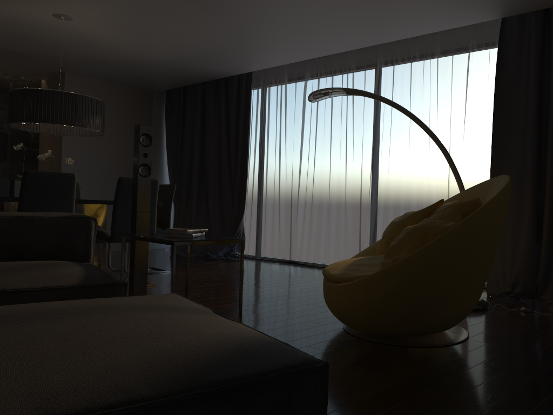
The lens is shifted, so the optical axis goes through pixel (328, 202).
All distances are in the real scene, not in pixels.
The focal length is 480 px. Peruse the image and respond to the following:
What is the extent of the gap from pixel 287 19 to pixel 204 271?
2.83 m

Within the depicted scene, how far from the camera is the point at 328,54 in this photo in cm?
539

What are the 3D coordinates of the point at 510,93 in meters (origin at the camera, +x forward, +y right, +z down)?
(4.33, 1.66, -1.00)

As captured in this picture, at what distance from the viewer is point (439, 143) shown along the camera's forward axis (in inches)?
153

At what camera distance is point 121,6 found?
427 centimetres

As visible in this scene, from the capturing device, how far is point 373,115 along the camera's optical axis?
563cm

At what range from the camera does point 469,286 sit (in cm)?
245

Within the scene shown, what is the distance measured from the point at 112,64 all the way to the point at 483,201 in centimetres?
514

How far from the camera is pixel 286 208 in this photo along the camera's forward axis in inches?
252

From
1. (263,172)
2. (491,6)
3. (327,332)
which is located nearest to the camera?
(327,332)

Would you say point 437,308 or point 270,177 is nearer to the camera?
point 437,308

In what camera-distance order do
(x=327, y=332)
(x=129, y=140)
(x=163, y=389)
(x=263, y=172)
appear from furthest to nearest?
1. (x=129, y=140)
2. (x=263, y=172)
3. (x=327, y=332)
4. (x=163, y=389)

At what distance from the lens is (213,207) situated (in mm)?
6983

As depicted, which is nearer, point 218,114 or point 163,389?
point 163,389

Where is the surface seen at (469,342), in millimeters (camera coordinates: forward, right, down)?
(2782, 824, 817)

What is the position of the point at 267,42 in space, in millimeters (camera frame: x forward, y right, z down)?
(5066, -656, -1709)

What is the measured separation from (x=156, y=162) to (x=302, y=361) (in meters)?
7.12

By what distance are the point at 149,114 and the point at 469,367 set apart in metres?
6.67

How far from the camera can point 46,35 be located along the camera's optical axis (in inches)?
201

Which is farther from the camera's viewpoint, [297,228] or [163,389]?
[297,228]

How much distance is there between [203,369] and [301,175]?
17.1 feet

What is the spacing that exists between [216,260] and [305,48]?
118 inches

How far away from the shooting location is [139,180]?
10.3 ft
